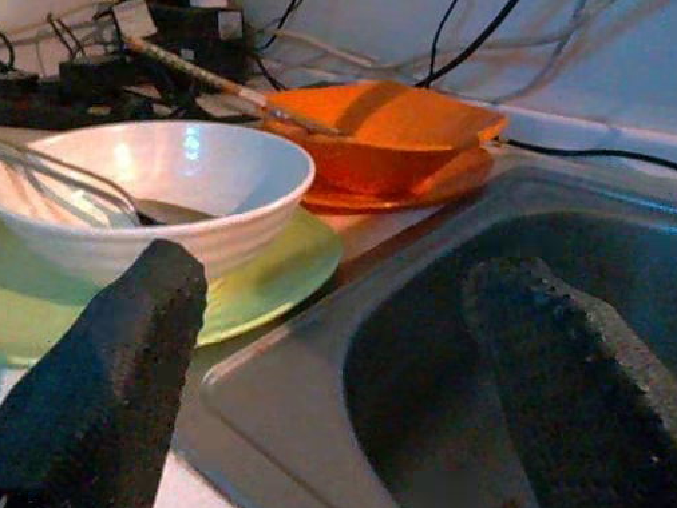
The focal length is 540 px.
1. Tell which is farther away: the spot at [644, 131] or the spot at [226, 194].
The spot at [644, 131]
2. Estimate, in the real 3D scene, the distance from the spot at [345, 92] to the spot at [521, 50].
17.1 cm
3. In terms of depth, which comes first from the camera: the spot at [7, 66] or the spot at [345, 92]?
The spot at [345, 92]
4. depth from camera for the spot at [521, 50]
50.5 cm
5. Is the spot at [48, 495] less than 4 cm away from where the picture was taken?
No
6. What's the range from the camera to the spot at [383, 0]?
57.3 cm
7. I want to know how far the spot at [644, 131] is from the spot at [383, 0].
29.2 cm
